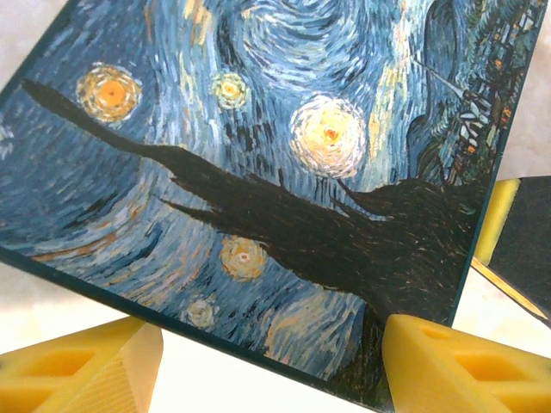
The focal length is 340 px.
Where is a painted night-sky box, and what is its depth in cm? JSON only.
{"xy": [259, 175], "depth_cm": 8.3}
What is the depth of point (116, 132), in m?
0.072
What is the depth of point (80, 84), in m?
0.070
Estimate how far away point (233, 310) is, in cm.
7.6
